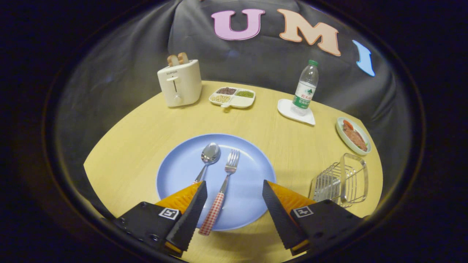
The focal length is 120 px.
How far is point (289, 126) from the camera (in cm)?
33.7
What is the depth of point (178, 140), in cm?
28.1
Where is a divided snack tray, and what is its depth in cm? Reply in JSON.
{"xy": [232, 96], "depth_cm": 42.7}
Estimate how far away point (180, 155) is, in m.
0.23
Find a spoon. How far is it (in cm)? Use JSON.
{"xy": [207, 158], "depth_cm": 22.8}
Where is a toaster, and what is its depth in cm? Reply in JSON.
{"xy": [180, 83], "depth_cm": 32.5}
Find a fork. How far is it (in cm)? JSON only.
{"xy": [221, 191], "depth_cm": 17.9}
